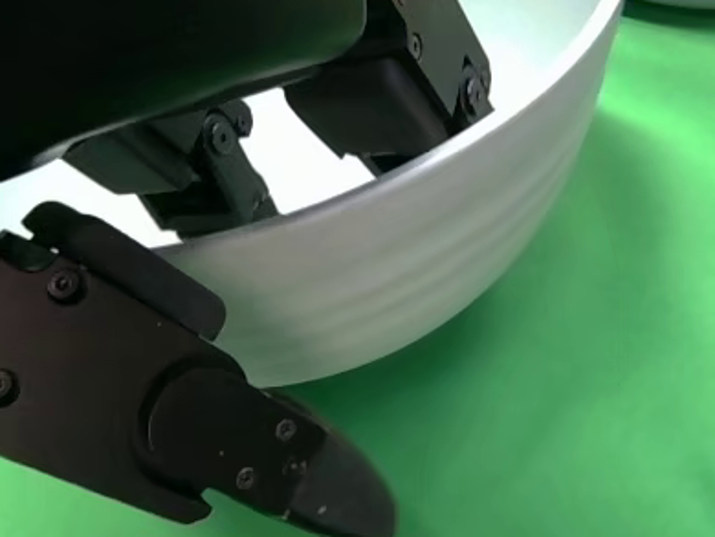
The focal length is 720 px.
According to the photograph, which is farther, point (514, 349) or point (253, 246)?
point (514, 349)

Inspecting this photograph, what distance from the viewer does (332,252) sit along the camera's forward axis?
5.44 inches

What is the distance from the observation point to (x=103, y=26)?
79mm

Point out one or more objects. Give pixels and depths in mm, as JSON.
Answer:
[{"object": "bowl", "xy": [483, 204], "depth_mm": 145}]

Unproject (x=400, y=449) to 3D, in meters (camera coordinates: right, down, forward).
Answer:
(0.011, 0.048, 0.193)

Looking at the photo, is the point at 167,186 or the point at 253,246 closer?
the point at 253,246

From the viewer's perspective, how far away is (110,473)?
4.33 inches

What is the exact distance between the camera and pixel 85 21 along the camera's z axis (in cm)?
7.8

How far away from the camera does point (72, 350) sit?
4.09 inches

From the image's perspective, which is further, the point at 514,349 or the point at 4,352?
the point at 514,349

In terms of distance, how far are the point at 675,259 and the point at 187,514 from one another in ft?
0.540

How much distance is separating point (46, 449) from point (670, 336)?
16.2 cm

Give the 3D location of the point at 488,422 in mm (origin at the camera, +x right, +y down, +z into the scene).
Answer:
(35, 41, 193)

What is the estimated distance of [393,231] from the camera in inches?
5.46

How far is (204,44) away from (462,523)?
0.438 ft

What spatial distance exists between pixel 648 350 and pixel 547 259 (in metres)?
0.045

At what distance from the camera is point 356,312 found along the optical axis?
149 mm

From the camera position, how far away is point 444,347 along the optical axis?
0.212m
